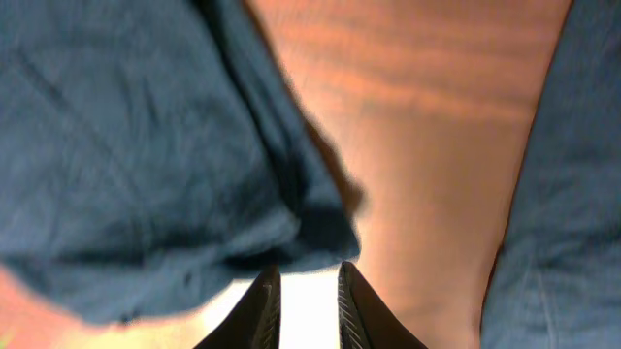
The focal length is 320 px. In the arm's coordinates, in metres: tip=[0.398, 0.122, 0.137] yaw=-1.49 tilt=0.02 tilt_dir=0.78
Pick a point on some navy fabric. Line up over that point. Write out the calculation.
Navy fabric: pixel (169, 190)
Going straight down, the gripper lands at: (311, 139)
Gap right in the image: about -0.114 m
Gap up in the image: about -0.044 m
Image right, in the arm's axes = (cos(yaw), sin(yaw)) = (cos(-1.49), sin(-1.49)) = (0.081, -0.997)
Image up, in the arm's axes = (-sin(yaw), cos(yaw)) = (0.997, 0.081)
Move = gap right * image right + gap up * image up = -0.114 * (0.081, -0.997) + (-0.044) * (0.997, 0.081) = (-0.053, 0.110) m
Target = tip + move = (0.398, 0.122) + (-0.053, 0.110) = (0.345, 0.232) m
Distance to move = sqrt((-0.053)^2 + 0.110^2) = 0.122 m
Lined up already (within 0.02 m)? 0.122 >= 0.02, so no
